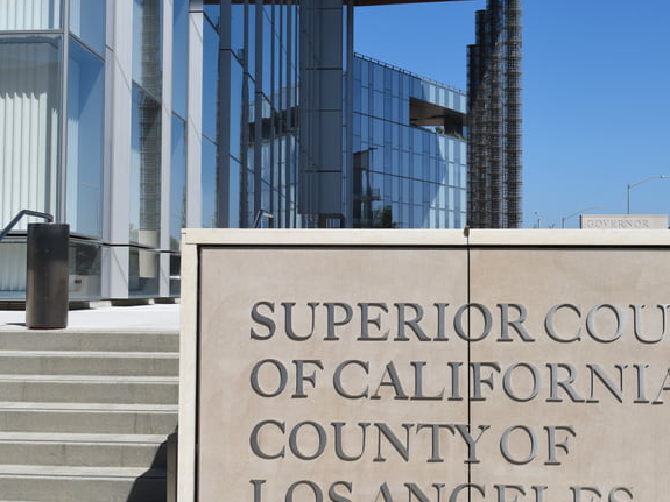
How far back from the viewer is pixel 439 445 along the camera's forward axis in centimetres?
512

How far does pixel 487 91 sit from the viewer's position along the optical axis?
5986cm

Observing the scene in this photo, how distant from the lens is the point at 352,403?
16.9ft

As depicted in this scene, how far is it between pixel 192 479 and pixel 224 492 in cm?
17

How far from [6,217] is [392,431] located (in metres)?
9.68

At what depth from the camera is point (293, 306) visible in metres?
5.19

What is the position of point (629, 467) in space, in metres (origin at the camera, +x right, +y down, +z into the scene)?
(1.45, 1.07, 5.06)

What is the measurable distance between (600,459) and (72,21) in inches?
423

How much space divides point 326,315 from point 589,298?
4.32ft

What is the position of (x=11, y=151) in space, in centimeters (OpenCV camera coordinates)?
(-434, -133, 1355)

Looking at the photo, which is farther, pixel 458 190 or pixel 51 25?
pixel 458 190

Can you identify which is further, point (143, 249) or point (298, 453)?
point (143, 249)

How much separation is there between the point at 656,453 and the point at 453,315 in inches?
47.0

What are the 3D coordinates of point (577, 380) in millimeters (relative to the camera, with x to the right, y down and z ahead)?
(1206, 643, 5094)

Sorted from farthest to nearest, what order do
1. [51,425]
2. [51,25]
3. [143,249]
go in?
1. [143,249]
2. [51,25]
3. [51,425]

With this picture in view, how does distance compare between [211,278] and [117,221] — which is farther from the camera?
[117,221]

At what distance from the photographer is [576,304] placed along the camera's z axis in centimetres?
511

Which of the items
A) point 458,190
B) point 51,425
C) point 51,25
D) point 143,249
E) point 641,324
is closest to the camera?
point 641,324

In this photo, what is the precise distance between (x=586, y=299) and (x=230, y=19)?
56.3 ft

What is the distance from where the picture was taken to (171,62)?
17621mm

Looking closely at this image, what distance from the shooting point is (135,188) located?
52.9ft

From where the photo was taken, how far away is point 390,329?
5.19 m

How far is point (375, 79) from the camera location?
67.0 meters
